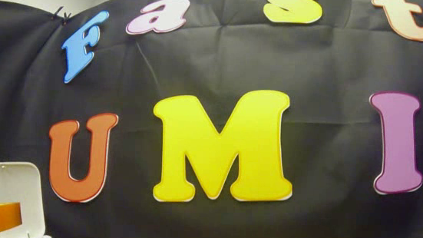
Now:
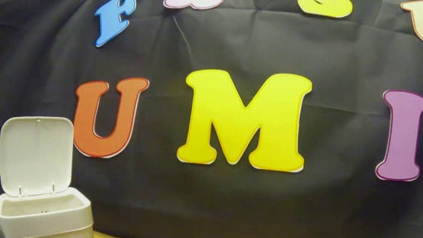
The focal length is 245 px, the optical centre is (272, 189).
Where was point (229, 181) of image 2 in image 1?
[214, 217]
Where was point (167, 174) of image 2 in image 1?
[148, 215]
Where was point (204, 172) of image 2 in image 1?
[185, 210]
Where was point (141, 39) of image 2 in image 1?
[107, 71]
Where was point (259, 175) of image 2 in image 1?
[245, 207]
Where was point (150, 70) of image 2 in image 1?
[117, 103]
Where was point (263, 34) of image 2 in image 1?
[231, 51]
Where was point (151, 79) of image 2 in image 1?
[120, 113]
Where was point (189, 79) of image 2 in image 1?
[156, 109]
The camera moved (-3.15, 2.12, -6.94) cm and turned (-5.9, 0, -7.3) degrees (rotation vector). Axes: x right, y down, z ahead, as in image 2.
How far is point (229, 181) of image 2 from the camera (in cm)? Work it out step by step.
In image 1: (214, 217)
Lens distortion: too large to triangulate
Estimated depth ≈ 67.0 cm
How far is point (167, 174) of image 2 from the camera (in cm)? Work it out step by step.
In image 1: (148, 215)
Lens distortion: too large to triangulate
Estimated depth ≈ 66.7 cm
